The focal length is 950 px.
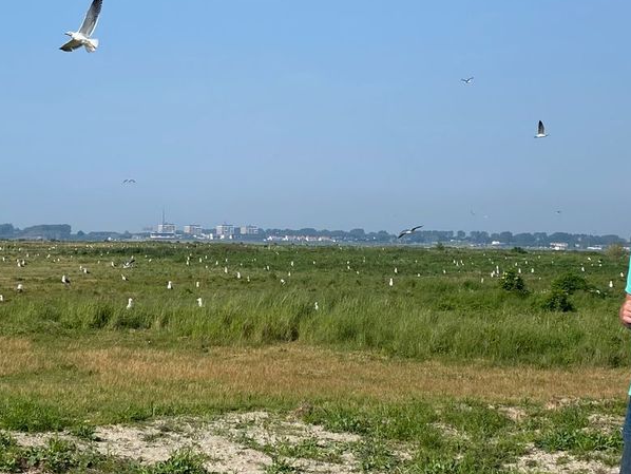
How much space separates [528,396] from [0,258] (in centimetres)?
5958

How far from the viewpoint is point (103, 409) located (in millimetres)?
11023

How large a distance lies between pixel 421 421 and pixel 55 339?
40.7 feet

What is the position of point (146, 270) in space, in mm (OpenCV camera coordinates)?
(-9649, 1918, 54079)

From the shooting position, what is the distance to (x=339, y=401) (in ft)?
40.3

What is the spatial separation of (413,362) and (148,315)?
787 cm

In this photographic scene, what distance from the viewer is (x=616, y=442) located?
31.2 feet

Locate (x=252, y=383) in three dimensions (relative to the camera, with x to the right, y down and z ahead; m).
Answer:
(-0.94, 2.17, 14.31)

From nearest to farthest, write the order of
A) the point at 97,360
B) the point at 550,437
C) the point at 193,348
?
the point at 550,437 < the point at 97,360 < the point at 193,348

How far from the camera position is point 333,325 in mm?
21581

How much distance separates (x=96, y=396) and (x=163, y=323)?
10660 mm

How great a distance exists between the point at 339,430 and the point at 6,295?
25.7 m

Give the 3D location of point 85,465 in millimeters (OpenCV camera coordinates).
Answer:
(-1934, 1912, 8085)

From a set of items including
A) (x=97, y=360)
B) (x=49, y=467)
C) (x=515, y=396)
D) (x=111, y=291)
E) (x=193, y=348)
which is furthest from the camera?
(x=111, y=291)

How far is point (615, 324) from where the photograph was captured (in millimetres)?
20939

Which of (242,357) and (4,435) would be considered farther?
(242,357)

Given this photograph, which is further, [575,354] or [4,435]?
[575,354]

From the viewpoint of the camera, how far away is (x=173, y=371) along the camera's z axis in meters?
15.7

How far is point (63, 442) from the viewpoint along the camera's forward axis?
8551 millimetres

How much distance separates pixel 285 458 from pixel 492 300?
66.1 ft

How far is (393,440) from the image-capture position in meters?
9.71

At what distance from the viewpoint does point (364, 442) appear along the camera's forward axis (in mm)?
9432

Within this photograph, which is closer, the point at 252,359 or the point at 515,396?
the point at 515,396
